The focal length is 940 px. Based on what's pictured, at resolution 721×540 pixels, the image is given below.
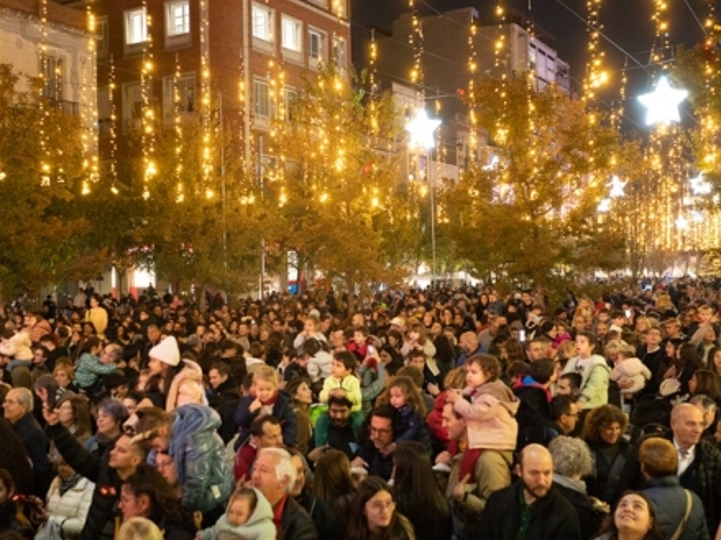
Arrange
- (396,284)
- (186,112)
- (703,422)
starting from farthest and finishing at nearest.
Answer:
(186,112) > (396,284) > (703,422)

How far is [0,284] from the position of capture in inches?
834

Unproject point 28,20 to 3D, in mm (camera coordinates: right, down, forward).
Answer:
(-11906, -8964, 33339)

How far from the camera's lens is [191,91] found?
39519mm

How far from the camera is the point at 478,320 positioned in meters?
19.9

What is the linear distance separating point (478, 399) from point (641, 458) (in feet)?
4.07

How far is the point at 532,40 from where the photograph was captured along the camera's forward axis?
78681 mm

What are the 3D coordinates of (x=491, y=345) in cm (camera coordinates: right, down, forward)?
(170, 98, 1237)

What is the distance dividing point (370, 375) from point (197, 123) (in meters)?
22.1

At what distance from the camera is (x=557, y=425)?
7033mm

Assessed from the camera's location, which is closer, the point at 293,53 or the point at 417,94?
the point at 293,53

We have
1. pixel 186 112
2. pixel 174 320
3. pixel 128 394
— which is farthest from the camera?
pixel 186 112

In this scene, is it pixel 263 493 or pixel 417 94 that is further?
pixel 417 94

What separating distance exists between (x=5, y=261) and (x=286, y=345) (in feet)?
33.6

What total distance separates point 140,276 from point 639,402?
107 feet

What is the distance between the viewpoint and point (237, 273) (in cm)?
2810

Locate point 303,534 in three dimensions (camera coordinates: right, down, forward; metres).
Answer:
(-0.30, 1.37, 4.88)

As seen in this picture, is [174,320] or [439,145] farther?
[439,145]

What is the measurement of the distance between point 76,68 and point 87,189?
969cm

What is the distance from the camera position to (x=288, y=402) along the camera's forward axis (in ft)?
24.6

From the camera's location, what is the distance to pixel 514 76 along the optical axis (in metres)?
23.6

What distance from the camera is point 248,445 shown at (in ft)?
21.5

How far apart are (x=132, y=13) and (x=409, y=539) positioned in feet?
128
